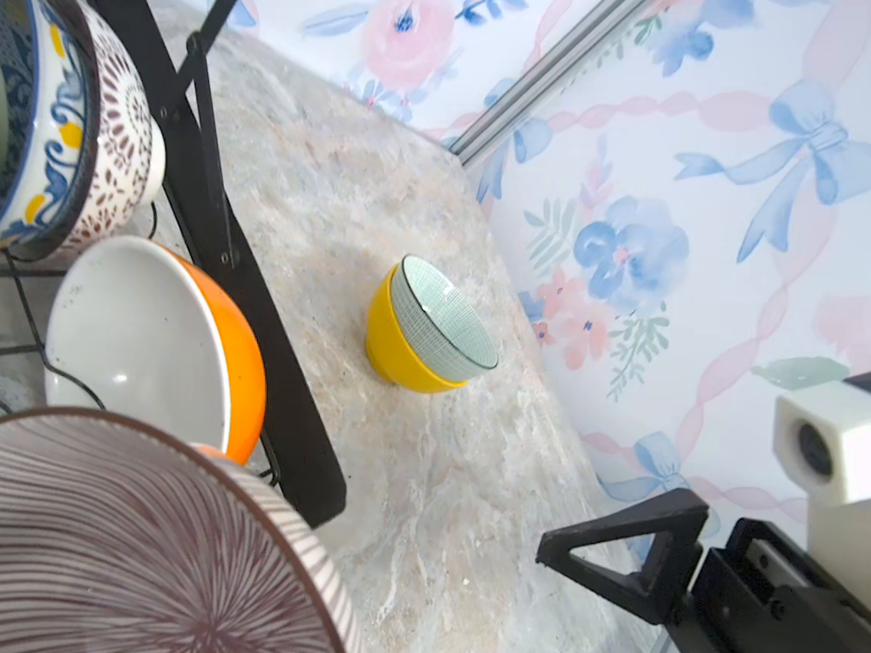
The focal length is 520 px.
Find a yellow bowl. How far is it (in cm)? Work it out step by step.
Location: (391, 341)
Opposite edges: (374, 296), (429, 392)
Size in pixels = √((429 − 374)² + (392 − 296)²) = 111 px
Real size ≈ 8.3 cm
Distance from the camera = focal length × real size ÷ size in pixels = 520 × 8.3 ÷ 111 = 38.9 cm
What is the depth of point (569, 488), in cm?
60.6
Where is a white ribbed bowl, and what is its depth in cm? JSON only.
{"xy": [84, 635], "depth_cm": 12.0}
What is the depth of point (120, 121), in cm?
20.7
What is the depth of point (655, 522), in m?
0.244
